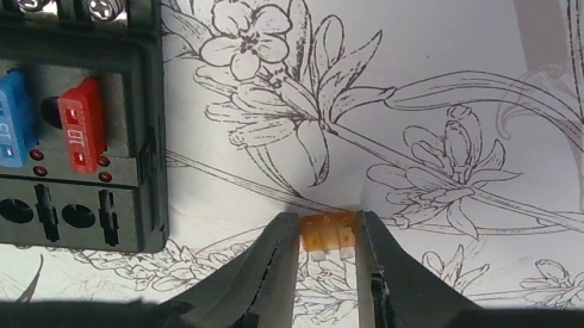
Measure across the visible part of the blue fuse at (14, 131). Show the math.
Real size ≈ 1.9 cm
Endpoints: (0, 77), (23, 165)
Size in the image = √((23 - 0)² + (165 - 77)²) = 91 px
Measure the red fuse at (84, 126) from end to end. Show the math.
Real size ≈ 1.9 cm
Endpoints: (77, 87), (93, 171)
Size in the image = √((93 - 77)² + (171 - 87)²) = 86 px
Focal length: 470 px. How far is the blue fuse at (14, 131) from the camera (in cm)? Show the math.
Depth = focal length · real size / size in the image = 470 · 1.9 / 91 = 9.8 cm
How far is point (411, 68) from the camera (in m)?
0.124
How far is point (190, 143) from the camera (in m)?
0.133
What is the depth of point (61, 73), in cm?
9.7
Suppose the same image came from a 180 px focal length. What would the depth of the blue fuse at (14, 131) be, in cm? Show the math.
Depth = focal length · real size / size in the image = 180 · 1.9 / 91 = 3.8 cm
